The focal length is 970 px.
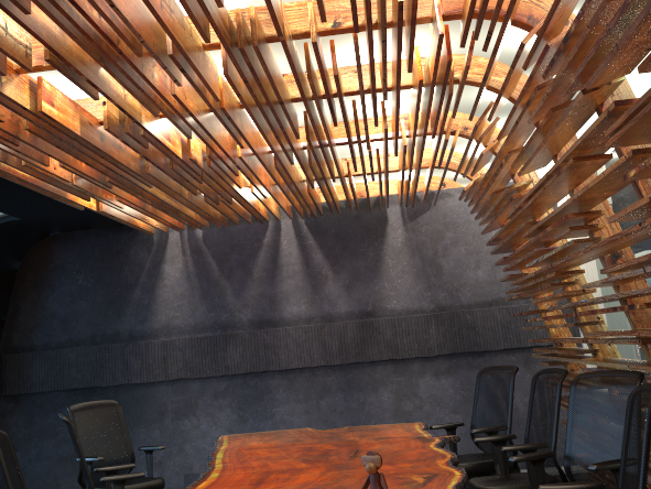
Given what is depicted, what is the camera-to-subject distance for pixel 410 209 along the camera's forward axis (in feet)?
36.7

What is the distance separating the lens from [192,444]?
11.1m

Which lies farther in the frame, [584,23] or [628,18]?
[584,23]

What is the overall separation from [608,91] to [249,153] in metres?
3.72

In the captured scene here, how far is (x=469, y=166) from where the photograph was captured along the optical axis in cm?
815

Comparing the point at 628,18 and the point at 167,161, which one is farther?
the point at 167,161

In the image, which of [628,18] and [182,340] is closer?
[628,18]

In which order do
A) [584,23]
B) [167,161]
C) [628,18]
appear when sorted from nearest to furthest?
[628,18], [584,23], [167,161]

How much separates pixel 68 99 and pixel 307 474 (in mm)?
2602

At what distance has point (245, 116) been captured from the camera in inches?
260

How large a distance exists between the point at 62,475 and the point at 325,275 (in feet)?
11.9

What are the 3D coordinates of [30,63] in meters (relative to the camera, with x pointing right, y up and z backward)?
(-1.42, 0.86, -4.52)

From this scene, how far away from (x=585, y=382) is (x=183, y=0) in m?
3.46

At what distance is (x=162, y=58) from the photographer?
4624 millimetres

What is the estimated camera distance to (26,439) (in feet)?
36.9

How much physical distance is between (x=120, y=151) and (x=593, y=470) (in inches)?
147

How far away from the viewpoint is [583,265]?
10935 millimetres

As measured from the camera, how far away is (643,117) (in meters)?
3.73

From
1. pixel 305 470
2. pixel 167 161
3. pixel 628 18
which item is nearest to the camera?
pixel 628 18

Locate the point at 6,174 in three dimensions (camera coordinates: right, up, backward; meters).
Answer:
(-2.37, 0.50, -7.07)

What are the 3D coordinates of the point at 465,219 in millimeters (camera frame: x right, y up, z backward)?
(1573, 292, -11144)

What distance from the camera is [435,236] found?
11.2m

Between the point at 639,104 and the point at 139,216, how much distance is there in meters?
6.94
